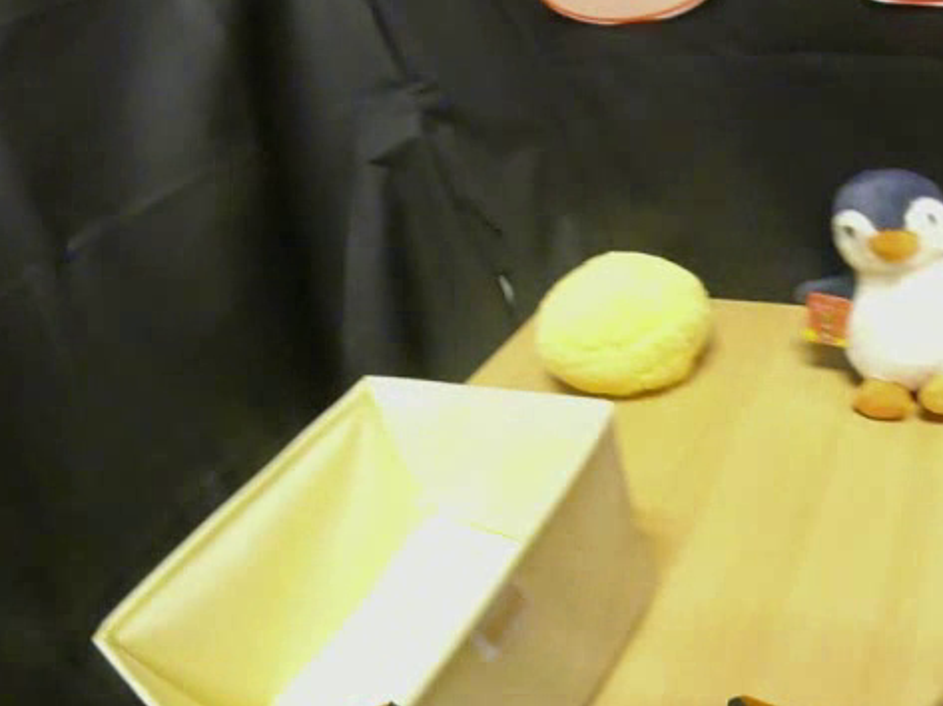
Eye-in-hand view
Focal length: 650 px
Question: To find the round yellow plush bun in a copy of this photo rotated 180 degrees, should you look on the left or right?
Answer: left

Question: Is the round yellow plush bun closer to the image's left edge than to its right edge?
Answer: no

